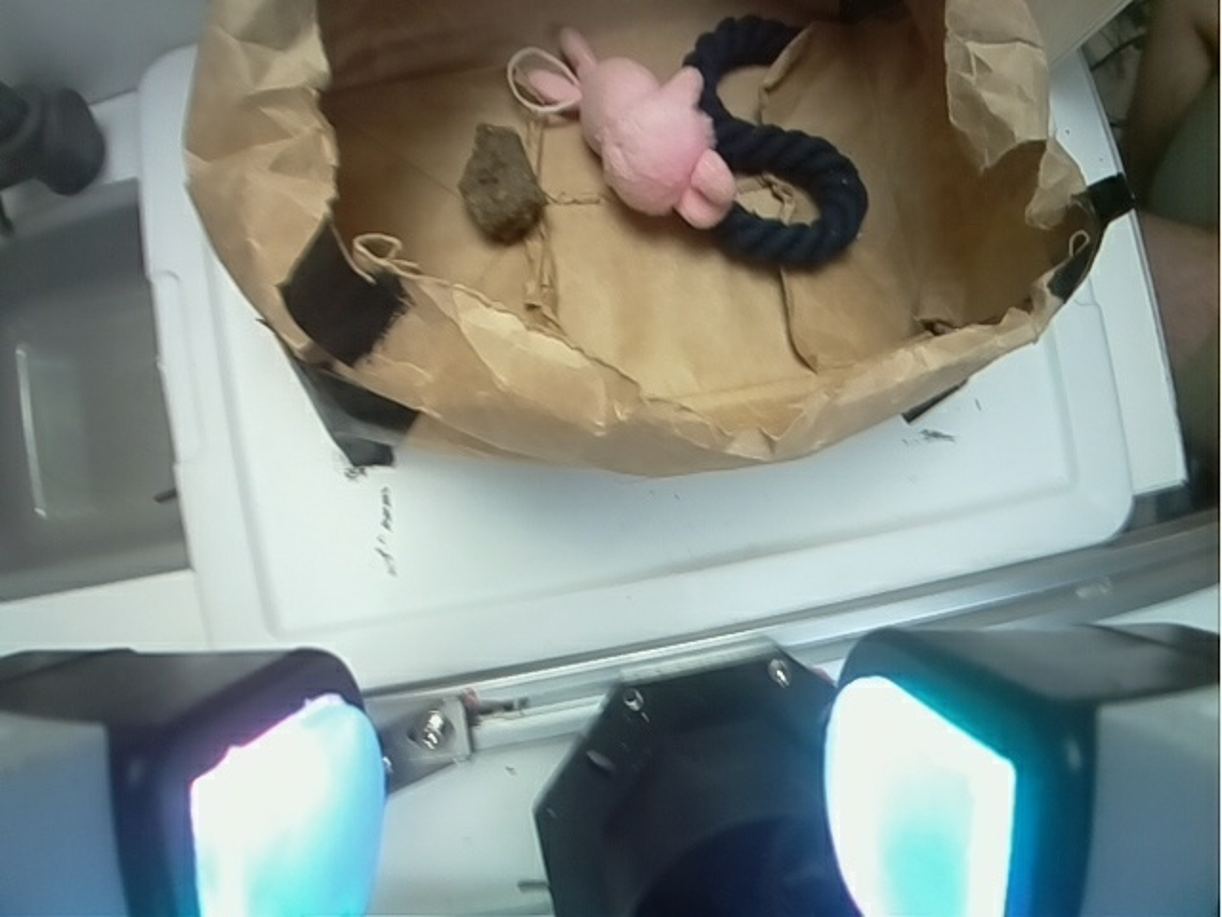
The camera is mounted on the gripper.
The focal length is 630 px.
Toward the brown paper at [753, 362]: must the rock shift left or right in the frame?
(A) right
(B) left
A
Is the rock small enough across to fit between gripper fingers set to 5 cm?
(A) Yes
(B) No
A
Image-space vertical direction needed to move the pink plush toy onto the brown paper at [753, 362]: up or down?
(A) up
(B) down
B
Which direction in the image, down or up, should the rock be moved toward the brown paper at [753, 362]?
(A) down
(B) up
A
